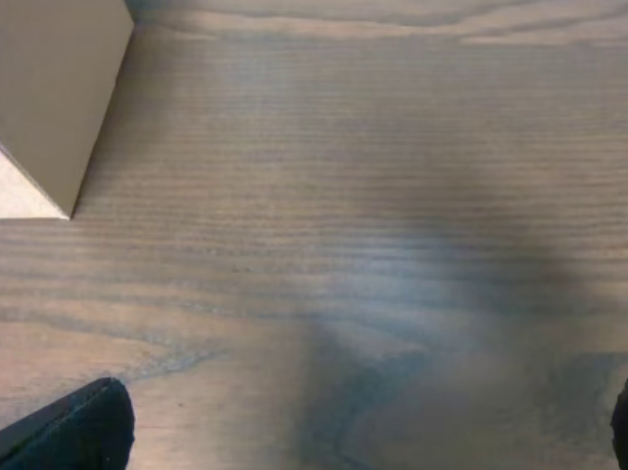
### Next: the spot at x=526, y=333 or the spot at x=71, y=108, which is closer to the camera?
The spot at x=526, y=333.

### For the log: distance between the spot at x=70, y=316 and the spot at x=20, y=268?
Around 34 millimetres.

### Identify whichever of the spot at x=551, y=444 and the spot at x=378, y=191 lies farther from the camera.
The spot at x=378, y=191.

